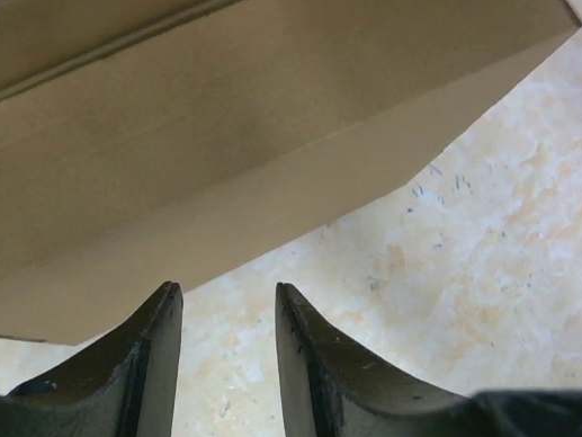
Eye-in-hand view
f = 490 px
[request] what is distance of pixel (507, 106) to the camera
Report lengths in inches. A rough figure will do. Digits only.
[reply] 16
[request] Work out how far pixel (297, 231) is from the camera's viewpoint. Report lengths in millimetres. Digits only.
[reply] 332
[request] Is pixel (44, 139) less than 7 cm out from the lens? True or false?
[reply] false
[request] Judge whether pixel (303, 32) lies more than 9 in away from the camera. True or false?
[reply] false
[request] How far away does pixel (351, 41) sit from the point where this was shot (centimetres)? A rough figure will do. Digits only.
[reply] 18
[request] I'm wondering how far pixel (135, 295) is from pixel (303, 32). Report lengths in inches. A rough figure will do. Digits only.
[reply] 7
